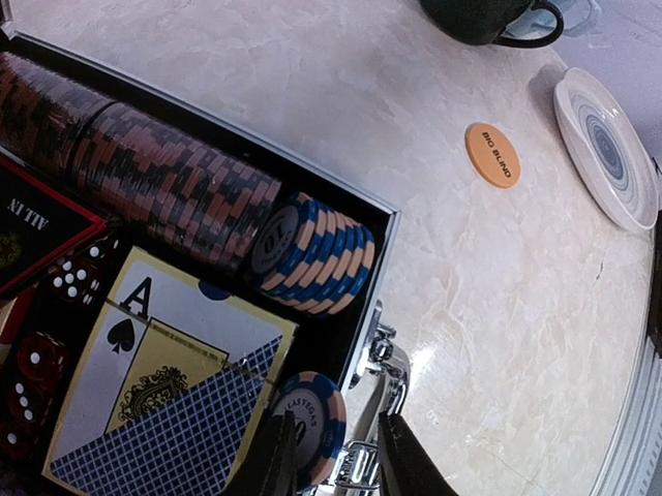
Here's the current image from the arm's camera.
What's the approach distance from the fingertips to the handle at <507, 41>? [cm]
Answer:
25.3 cm
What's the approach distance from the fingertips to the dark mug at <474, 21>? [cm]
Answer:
22.7 cm
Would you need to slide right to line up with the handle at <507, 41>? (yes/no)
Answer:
yes
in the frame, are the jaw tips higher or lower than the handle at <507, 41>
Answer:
lower
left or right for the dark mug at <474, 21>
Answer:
right
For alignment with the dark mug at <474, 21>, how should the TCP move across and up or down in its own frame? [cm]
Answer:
right 11.2 cm, up 14.5 cm
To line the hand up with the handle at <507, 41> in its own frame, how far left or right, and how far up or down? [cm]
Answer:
right 15.5 cm, up 13.6 cm
